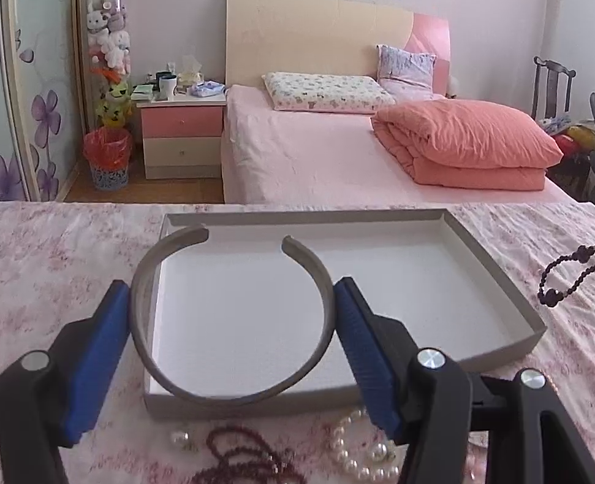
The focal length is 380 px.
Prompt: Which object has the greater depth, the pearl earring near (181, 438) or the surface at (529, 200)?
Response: The more distant is the surface at (529, 200).

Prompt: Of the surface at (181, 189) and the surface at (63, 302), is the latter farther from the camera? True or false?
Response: false

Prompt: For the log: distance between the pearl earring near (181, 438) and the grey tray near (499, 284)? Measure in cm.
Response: I'd say 31.8 centimeters.

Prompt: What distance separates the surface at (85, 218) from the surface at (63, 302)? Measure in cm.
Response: Somewhere around 14.2 centimeters.

